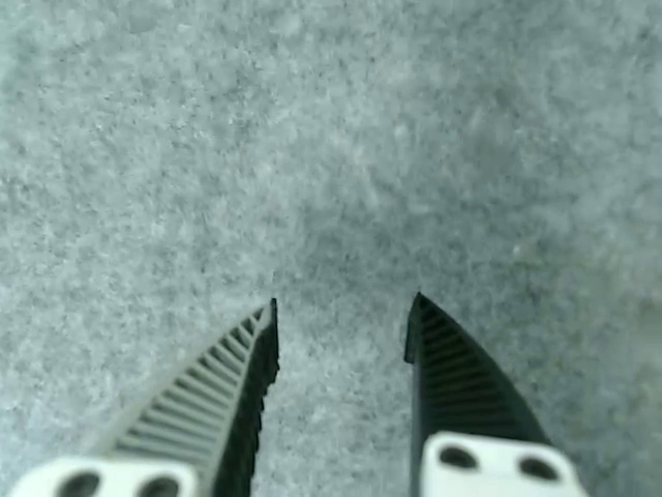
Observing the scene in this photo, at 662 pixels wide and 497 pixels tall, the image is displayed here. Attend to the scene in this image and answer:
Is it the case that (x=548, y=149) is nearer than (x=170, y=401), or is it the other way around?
(x=170, y=401)

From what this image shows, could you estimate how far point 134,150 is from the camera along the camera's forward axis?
140 millimetres

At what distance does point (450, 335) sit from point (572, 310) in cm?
5.0

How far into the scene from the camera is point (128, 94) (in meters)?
0.139

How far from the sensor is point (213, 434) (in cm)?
8.1

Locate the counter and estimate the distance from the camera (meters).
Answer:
[310,123], 0.137 meters

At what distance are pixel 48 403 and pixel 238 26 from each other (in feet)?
0.423

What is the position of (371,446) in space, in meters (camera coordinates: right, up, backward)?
(0.013, -0.060, -0.143)

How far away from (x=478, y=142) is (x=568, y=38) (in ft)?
0.123

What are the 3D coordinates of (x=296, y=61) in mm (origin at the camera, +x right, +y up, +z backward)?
(-10, 55, -136)

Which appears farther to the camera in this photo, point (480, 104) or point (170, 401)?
point (480, 104)

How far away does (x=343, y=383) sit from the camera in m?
0.142

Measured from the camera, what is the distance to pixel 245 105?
13.8 centimetres

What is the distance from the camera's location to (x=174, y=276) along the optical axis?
14.3cm

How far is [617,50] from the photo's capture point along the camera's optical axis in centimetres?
13.2

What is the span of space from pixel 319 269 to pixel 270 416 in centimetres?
4.8

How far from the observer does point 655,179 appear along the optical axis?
0.439 ft
